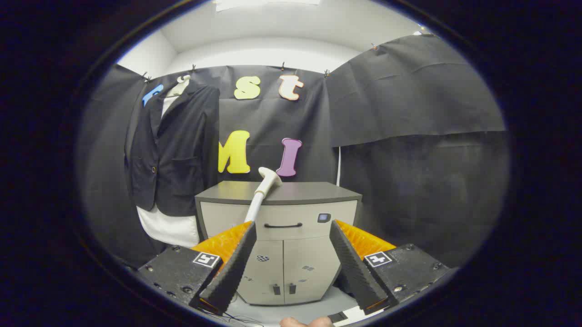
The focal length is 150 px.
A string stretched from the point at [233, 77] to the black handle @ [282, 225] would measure 47.6 in.
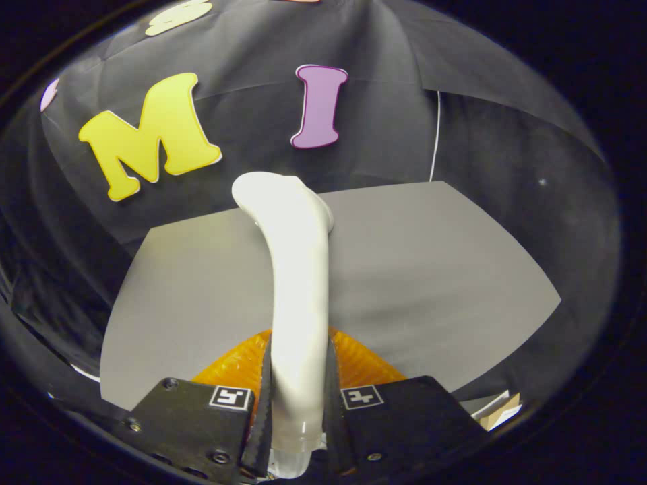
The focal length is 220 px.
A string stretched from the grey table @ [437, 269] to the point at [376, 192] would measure 6.9 in.
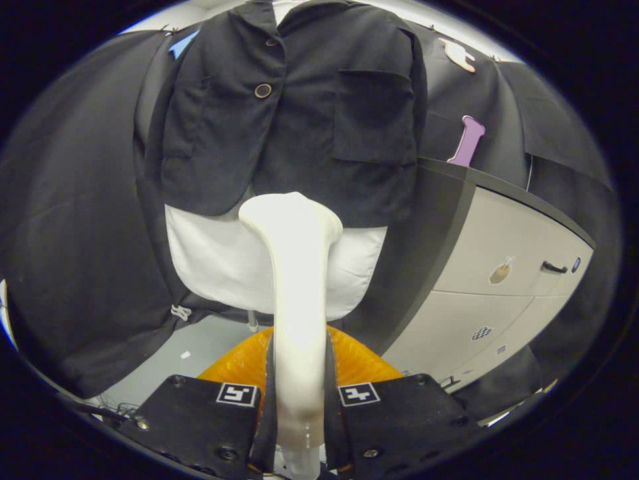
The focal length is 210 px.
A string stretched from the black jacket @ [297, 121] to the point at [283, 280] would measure 8.5 in.
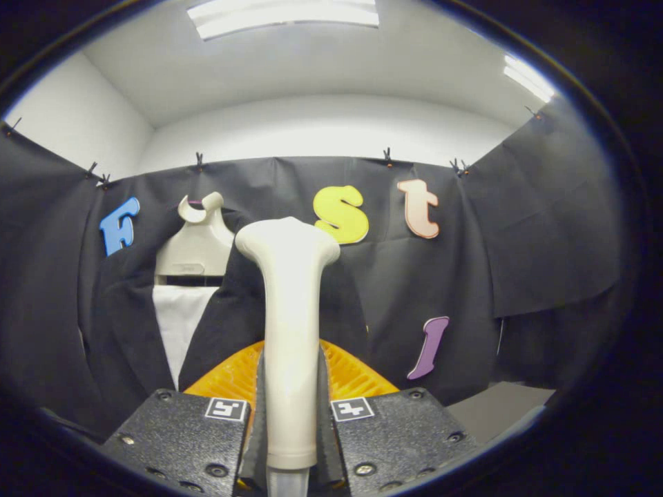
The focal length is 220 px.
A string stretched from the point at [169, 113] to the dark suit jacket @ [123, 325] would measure 85.8 in.
